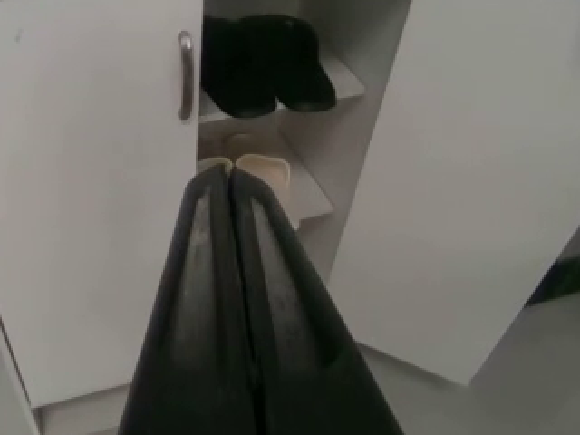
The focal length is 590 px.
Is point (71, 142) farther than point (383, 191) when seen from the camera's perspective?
No

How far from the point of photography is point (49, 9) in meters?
0.449

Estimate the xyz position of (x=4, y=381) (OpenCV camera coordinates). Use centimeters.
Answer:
(-52.8, 30.7, 103.1)

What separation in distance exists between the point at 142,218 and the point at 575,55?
475mm

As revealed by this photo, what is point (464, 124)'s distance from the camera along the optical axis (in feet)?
2.402

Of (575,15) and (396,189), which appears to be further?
(396,189)

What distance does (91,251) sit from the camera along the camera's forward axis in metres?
0.664

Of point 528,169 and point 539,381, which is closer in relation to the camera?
point 528,169

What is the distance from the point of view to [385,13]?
0.726m

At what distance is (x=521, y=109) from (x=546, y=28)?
0.095 m

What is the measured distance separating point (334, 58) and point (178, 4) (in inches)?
14.73

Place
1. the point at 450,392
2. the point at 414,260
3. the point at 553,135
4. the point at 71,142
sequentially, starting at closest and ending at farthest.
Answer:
1. the point at 71,142
2. the point at 553,135
3. the point at 414,260
4. the point at 450,392

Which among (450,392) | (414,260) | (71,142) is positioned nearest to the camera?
(71,142)

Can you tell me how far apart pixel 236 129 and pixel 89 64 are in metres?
0.513

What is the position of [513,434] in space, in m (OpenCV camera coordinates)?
(0.404, 0.400, 1.190)

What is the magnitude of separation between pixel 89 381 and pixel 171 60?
1.770 feet

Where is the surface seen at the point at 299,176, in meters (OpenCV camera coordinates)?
(0.012, -0.068, 1.007)

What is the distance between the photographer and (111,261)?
0.694 metres

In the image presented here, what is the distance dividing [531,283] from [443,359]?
22.8 cm

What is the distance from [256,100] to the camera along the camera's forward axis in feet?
2.378

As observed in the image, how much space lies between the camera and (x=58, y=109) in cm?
51.5

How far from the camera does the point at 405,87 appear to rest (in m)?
0.721

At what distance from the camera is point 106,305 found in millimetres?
749
